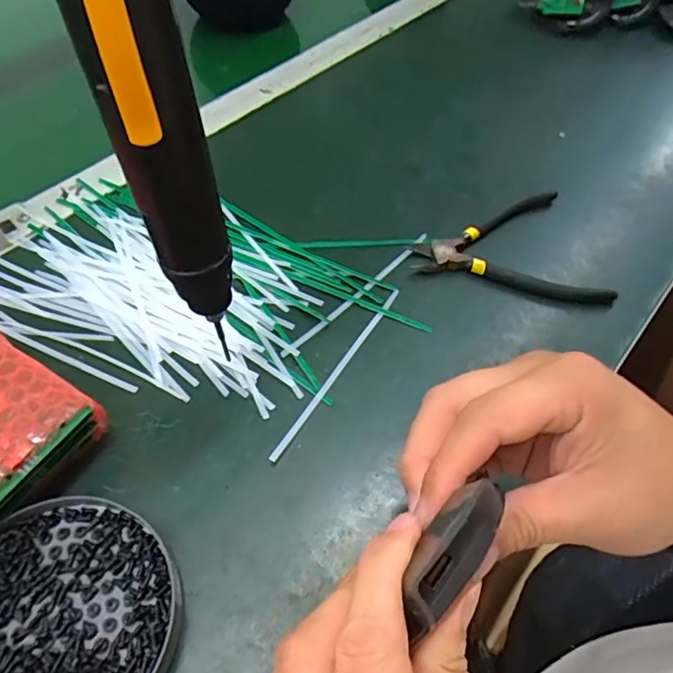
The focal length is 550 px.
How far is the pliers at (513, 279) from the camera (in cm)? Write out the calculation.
Edges: (412, 251), (617, 293)
True span across the line of sight: about 16.5 cm
Span in the image = sqrt((617 - 412)^2 + (293 - 251)^2) = 209 px
Distance from the camera = focal length * true span / span in the image = 550 * 16.5 / 209 = 43.4 cm
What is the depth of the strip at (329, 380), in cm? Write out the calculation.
Edges: (397, 291), (271, 462)
True span across the line of sight: about 14.0 cm
Span in the image = sqrt((397 - 271)^2 + (462 - 291)^2) = 212 px
Distance from the camera = focal length * true span / span in the image = 550 * 14.0 / 212 = 36.3 cm
